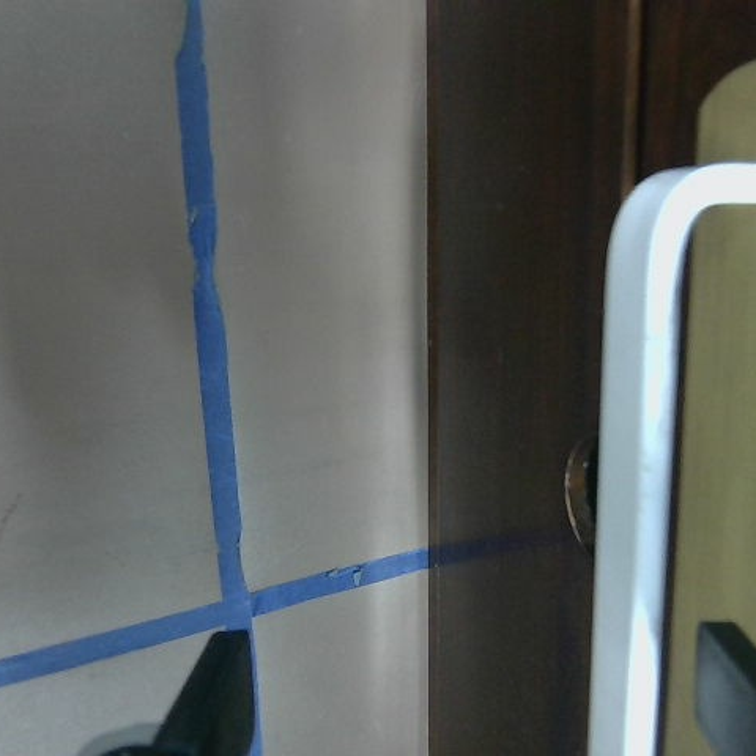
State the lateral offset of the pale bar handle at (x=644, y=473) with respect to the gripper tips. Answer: 3.7 centimeters right.
